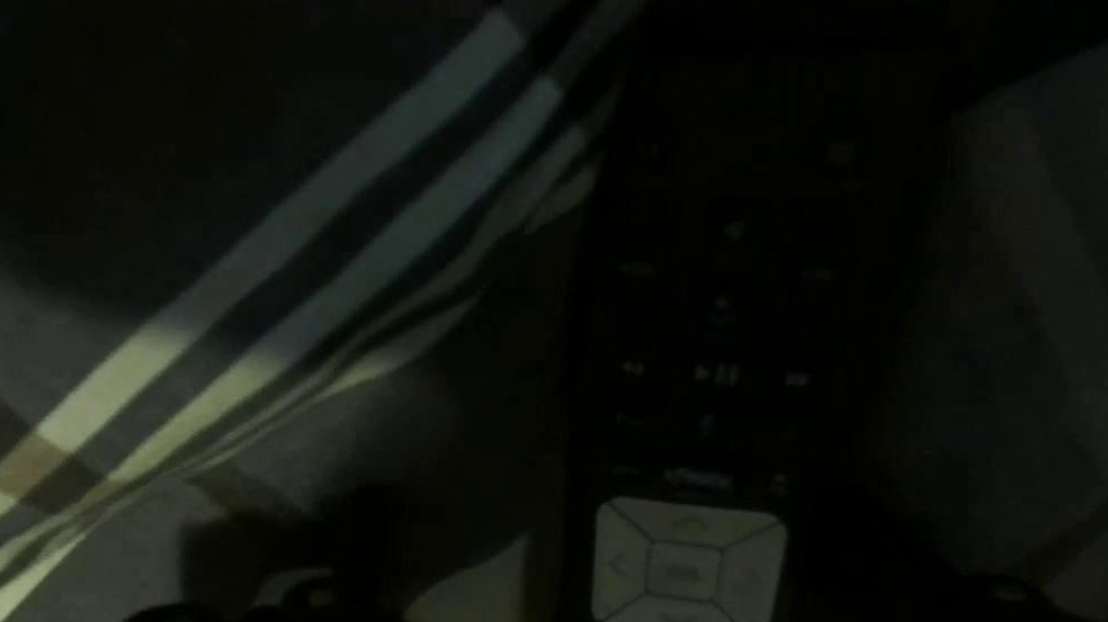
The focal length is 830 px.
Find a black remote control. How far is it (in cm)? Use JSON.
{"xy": [774, 147], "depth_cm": 11.6}
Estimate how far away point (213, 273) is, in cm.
9.1
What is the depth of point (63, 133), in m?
0.082
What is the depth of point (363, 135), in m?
0.089
